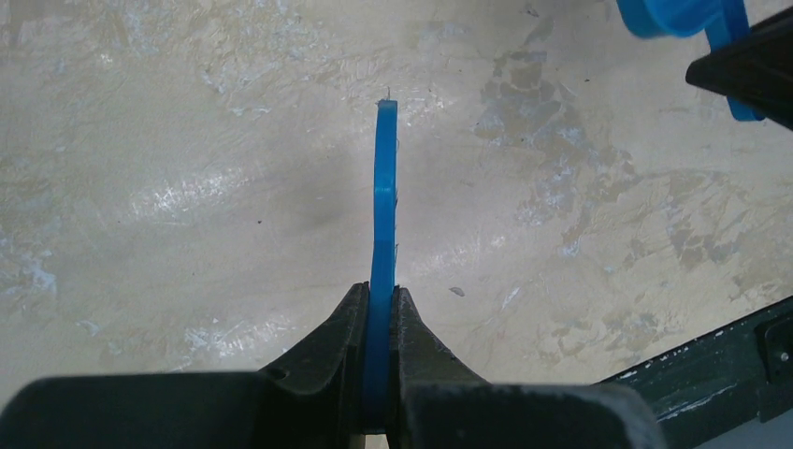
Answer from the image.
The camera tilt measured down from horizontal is 76°.
